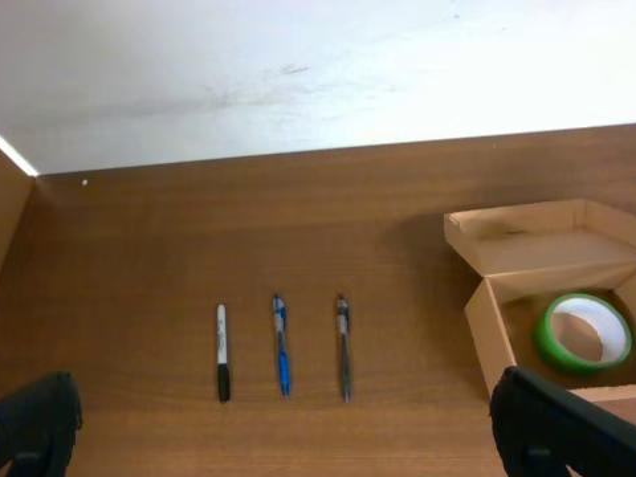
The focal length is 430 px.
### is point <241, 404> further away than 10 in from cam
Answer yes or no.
Yes.

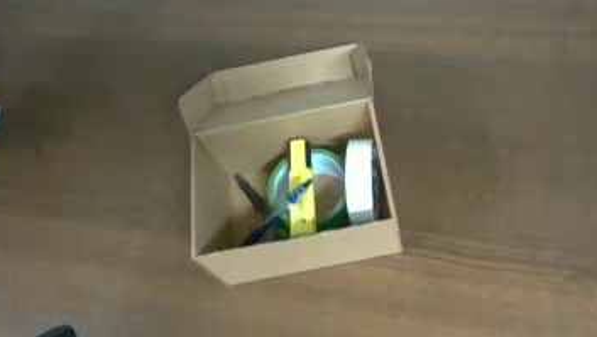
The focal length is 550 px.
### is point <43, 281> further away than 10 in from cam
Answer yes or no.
Yes.

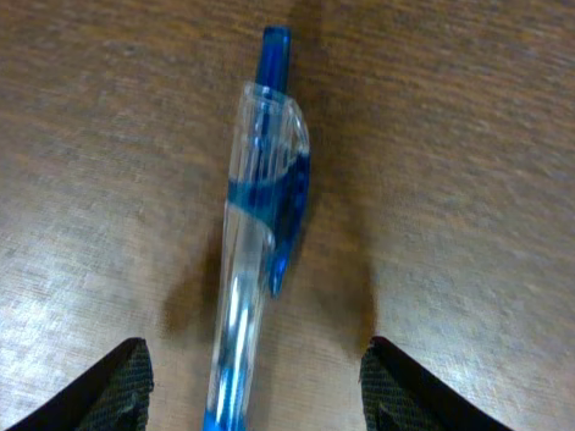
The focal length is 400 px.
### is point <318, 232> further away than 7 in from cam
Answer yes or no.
No.

